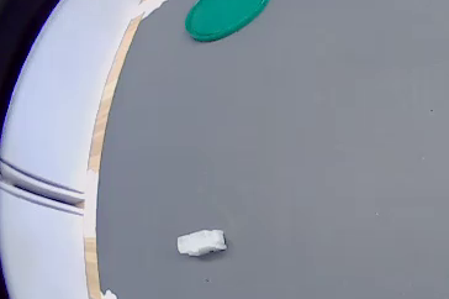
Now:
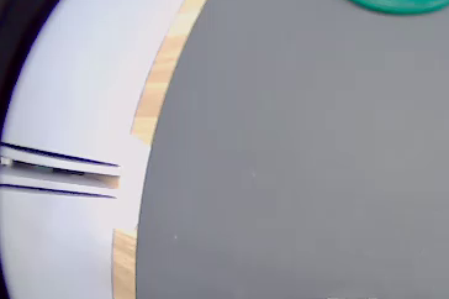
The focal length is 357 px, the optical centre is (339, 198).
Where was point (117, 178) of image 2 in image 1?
[83, 201]
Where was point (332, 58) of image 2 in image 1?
[184, 82]
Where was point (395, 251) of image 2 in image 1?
[227, 190]
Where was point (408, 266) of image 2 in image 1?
[237, 198]
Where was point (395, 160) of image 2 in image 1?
[220, 130]
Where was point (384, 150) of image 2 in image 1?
[213, 126]
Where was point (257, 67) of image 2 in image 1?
[147, 103]
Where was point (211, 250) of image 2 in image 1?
[132, 226]
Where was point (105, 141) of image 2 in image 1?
[72, 175]
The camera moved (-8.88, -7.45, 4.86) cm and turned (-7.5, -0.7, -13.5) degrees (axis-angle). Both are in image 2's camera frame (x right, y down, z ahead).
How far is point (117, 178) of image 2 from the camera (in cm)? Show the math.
In image 1: (83, 201)
Lens distortion: too large to triangulate
Depth by eye ≈ 19.3 cm
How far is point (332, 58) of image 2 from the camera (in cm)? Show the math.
In image 1: (184, 82)
Lens distortion: too large to triangulate
Depth by eye ≈ 17.6 cm
